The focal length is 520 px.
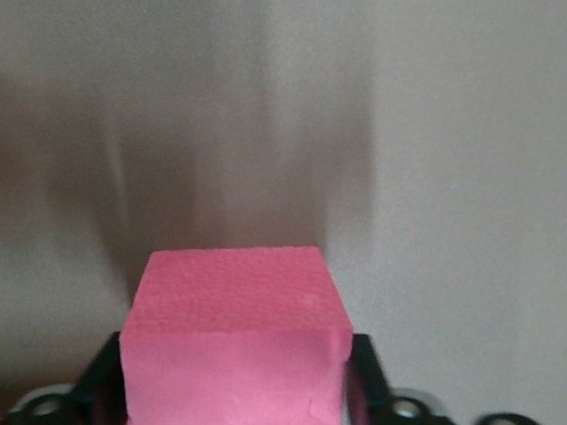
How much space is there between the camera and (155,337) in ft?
0.421

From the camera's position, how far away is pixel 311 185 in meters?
0.180

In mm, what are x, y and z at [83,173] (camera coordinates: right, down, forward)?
(-67, -13, 171)

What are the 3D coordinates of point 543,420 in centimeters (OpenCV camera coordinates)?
(10.6, 8.5, 21.7)

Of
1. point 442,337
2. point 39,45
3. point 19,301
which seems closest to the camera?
point 39,45

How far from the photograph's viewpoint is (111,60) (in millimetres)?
161

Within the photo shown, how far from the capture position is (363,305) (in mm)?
195

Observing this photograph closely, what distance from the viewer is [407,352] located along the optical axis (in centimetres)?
20.2

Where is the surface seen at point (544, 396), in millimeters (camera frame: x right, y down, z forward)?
(105, 74, 214)

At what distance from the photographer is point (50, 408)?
11.4 cm

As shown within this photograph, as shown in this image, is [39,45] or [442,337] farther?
[442,337]

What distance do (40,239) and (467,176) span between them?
0.150 meters

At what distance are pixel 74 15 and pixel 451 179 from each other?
0.138m

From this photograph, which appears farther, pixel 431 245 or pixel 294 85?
pixel 431 245

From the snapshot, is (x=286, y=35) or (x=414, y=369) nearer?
(x=286, y=35)

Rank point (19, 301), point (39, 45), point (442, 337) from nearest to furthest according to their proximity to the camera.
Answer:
point (39, 45), point (19, 301), point (442, 337)

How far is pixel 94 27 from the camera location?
0.518 feet

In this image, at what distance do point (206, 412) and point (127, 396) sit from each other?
0.021m

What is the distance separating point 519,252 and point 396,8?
0.329ft

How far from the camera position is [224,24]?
0.530 feet

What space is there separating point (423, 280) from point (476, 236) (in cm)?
2.5

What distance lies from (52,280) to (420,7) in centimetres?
15.6

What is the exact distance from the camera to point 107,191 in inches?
6.81
